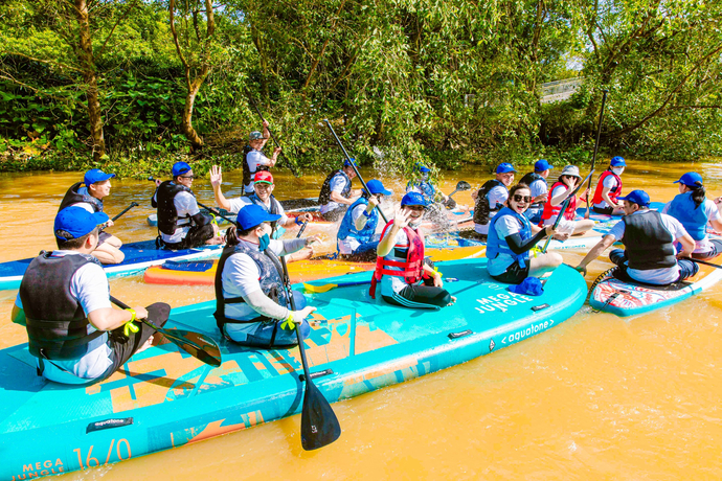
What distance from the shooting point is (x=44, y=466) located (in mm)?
2424

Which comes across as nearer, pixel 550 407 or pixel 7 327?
pixel 550 407

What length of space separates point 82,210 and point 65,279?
0.39 meters

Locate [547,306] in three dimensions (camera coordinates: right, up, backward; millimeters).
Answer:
(1685, -599, -4094)

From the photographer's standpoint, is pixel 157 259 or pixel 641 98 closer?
pixel 157 259

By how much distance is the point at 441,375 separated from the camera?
3541 mm

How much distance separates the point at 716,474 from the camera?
2.71 m

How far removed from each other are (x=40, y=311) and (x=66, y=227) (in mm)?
474

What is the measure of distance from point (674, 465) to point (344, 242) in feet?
12.1

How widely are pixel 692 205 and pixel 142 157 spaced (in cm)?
1331

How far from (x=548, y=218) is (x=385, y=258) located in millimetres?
3898

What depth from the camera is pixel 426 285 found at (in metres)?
4.05

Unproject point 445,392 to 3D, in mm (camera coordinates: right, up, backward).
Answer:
(630, -1138, -3393)

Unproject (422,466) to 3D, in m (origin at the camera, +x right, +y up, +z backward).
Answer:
(0.37, -1.38, -2.77)

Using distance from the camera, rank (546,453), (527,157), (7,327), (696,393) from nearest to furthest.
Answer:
(546,453)
(696,393)
(7,327)
(527,157)

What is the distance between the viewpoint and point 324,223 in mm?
7473

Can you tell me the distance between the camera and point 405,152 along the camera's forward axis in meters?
8.50

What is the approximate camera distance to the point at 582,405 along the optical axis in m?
3.28

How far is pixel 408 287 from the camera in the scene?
12.7ft

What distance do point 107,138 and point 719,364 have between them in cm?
1523

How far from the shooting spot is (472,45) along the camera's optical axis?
11336 mm

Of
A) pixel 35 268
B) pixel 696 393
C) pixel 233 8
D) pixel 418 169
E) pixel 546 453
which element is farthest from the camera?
pixel 233 8

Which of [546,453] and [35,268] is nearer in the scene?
[35,268]
